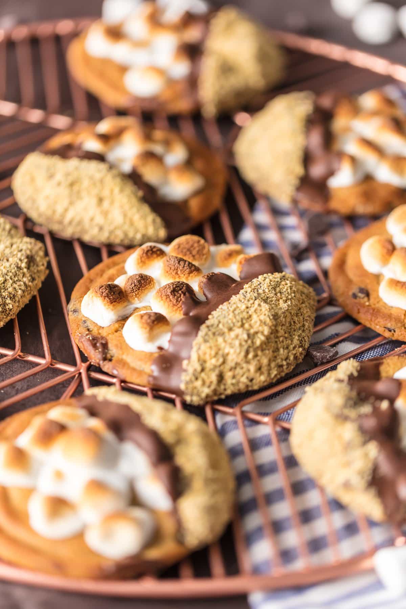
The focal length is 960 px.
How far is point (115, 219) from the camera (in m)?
0.379
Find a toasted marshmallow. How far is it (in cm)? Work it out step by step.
Position in the image: (121, 533)
Endpoints: (87, 545), (154, 521)
Span in the image = √((154 − 87)² + (545 − 521)²) = 71 px
Physical span ≈ 2.1 cm
Depth = focal length × physical span / span in the image = 960 × 2.1 / 71 = 28.4 cm
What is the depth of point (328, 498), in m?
0.308
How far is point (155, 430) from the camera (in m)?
0.300
